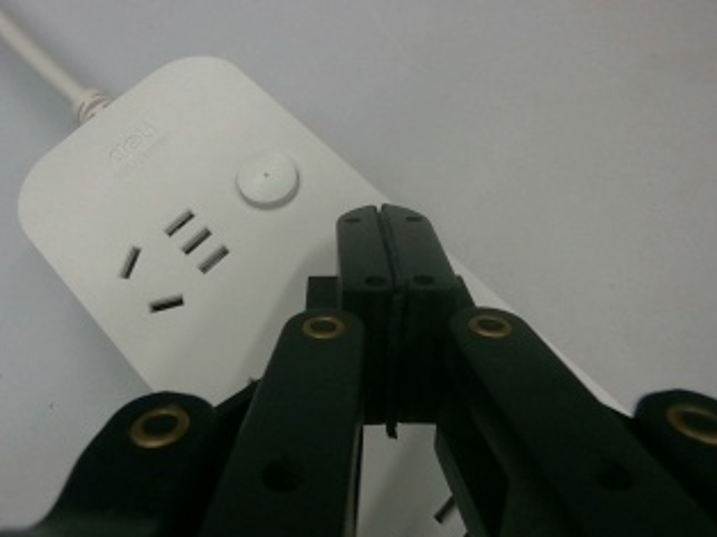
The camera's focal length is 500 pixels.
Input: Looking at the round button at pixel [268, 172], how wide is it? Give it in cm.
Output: The round button at pixel [268, 172]: about 1.4 cm.
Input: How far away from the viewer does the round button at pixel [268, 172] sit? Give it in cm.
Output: It's 11.8 cm away.
